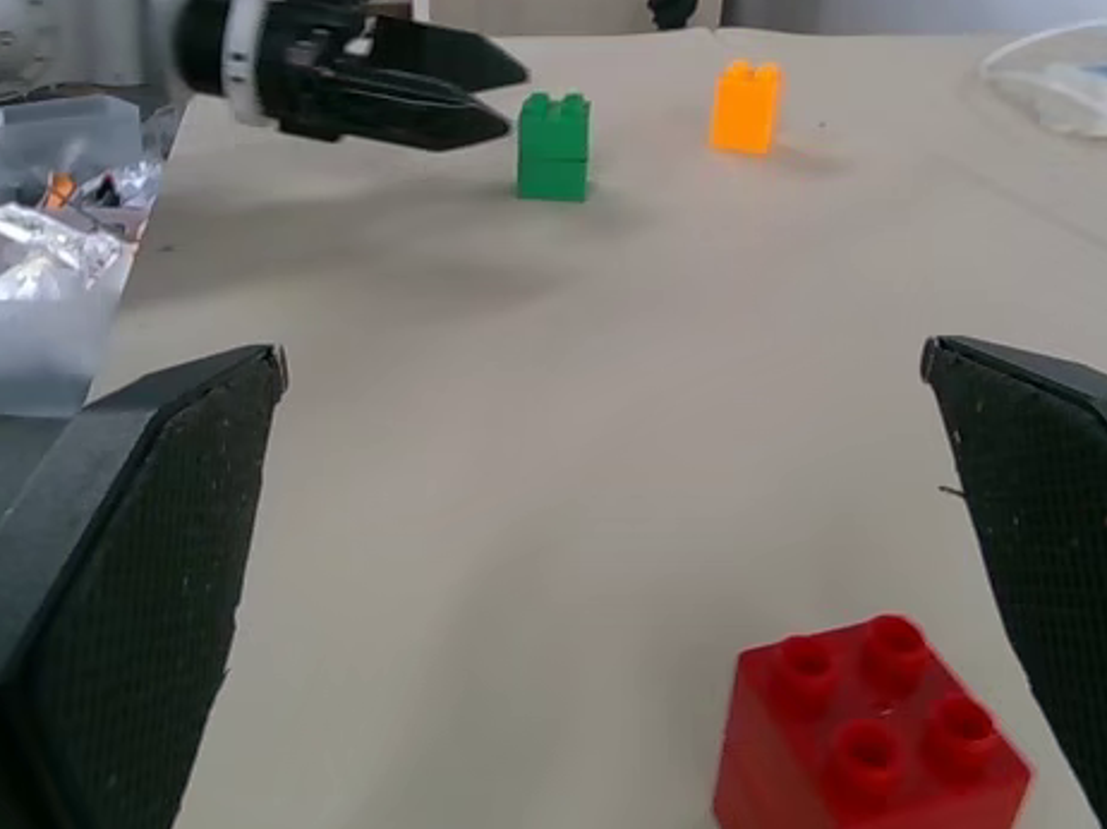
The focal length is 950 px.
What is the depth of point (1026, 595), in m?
0.084
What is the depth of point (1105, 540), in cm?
7.3
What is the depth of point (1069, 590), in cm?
7.7
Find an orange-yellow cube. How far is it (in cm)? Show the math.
Pixel: (748, 104)
Edges: (740, 152), (752, 69)
Apparent span = sqrt((752 - 740)**2 + (152 - 69)**2) = 84 px
Real span ~ 4.4 cm
Depth = focal length * real span / apparent span = 950 * 4.4 / 84 = 49.8 cm
